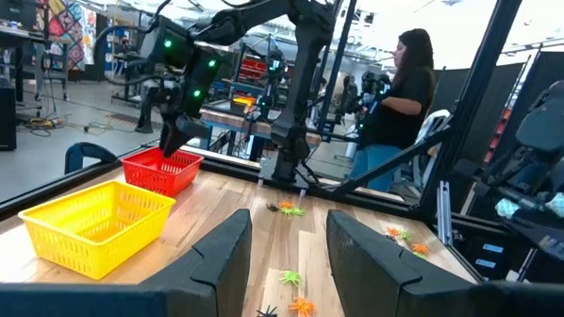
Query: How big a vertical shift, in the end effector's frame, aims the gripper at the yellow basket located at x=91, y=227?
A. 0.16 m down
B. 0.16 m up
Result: A
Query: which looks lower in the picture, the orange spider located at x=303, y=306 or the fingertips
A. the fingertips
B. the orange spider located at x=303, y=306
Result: B
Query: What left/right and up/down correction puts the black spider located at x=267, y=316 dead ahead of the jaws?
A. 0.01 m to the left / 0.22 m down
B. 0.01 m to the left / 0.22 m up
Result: A
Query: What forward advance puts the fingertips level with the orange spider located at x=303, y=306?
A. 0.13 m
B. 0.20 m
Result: B
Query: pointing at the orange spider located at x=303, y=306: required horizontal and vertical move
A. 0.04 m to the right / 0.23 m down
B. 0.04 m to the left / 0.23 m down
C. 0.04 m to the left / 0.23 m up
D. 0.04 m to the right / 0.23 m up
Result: A
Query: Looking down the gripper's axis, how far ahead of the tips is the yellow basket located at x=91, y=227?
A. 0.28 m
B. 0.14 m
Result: A
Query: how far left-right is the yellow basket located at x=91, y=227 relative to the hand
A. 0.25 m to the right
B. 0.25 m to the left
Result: B
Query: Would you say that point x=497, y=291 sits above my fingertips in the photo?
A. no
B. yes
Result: A
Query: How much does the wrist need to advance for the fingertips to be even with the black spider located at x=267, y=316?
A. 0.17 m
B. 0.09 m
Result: A
